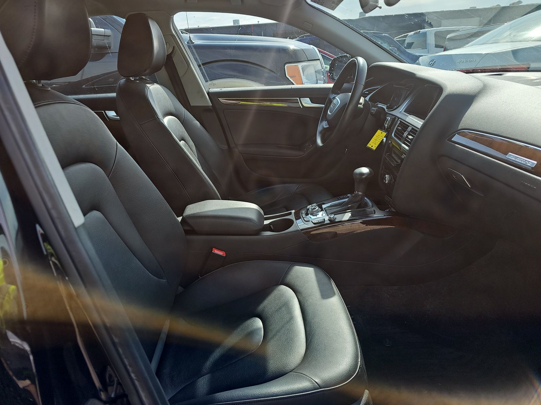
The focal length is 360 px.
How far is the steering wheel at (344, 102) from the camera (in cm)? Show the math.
Edges: (362, 57), (325, 148)
True span: about 40.0 cm
Apparent span = sqrt((362 - 325)^2 + (148 - 57)^2) = 98 px
Depth = focal length * true span / apparent span = 360 * 40.0 / 98 = 146.9 cm
